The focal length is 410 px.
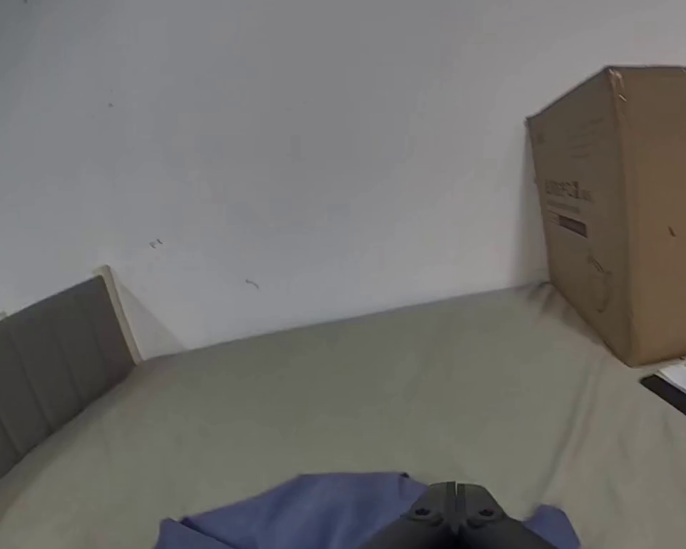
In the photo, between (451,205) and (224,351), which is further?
(224,351)

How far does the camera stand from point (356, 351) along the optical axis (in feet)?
3.128

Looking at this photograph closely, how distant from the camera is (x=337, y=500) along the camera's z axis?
0.446 m

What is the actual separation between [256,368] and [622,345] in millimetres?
845

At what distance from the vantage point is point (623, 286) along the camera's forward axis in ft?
1.780

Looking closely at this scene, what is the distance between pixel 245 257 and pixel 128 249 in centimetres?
49.7

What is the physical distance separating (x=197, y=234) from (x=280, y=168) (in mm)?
360

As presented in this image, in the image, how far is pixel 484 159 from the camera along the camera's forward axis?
108.5cm

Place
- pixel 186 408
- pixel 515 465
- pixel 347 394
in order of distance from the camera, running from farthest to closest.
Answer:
pixel 186 408 → pixel 347 394 → pixel 515 465

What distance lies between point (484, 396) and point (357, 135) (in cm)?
83.7

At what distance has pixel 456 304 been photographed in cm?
109.6

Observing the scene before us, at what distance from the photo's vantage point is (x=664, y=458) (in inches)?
12.93

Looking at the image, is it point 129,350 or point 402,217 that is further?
point 129,350

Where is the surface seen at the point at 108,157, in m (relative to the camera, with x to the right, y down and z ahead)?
(-0.887, -0.437, 1.346)

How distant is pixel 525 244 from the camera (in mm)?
1108

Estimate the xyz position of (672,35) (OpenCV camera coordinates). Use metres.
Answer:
(0.944, -0.805, 0.835)

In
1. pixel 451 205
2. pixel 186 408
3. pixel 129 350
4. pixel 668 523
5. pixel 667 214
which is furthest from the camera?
pixel 129 350

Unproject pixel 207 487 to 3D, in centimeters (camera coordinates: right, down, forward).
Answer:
(-22.7, 31.4, 55.8)

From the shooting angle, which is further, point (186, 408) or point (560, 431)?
point (186, 408)

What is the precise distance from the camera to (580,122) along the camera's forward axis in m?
0.615

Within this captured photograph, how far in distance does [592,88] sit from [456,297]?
2.436ft

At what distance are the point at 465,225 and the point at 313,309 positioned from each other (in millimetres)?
537

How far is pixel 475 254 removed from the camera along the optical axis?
114.9cm
